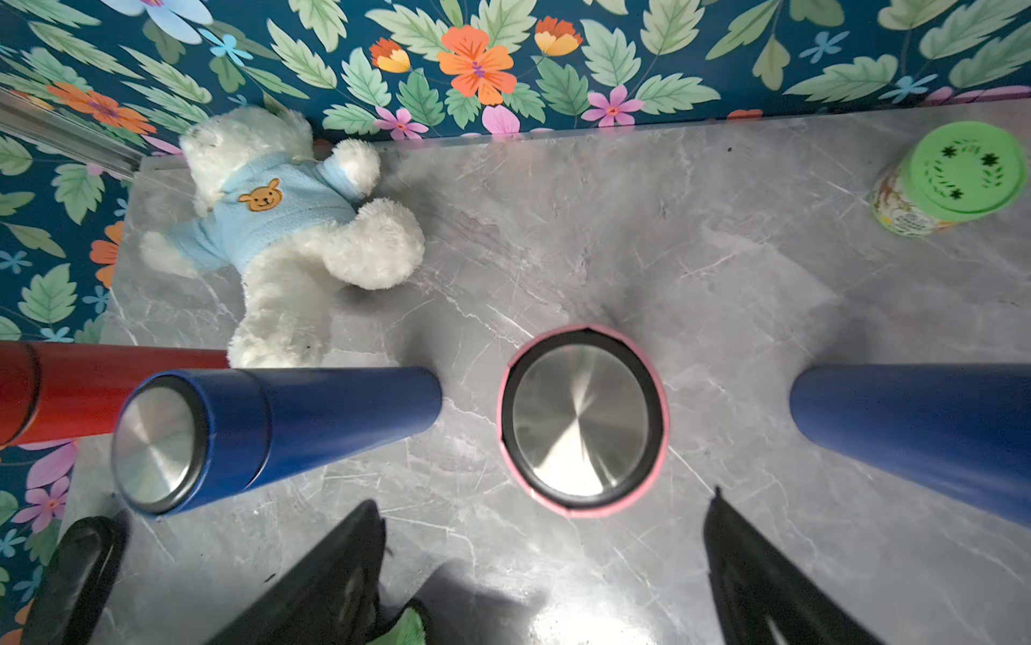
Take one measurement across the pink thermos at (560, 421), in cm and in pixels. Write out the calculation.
Real span ≈ 6.2 cm
Edges: (496, 421), (668, 421)
Span in the image = 668 - 496 = 172 px
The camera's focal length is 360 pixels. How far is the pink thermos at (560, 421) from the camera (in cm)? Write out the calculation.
Depth = focal length * real span / span in the image = 360 * 6.2 / 172 = 13.0 cm
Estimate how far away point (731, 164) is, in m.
0.349
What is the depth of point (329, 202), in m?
0.366
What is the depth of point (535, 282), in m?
0.375
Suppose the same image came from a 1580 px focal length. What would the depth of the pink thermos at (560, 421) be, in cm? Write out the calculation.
Depth = focal length * real span / span in the image = 1580 * 6.2 / 172 = 57.0 cm
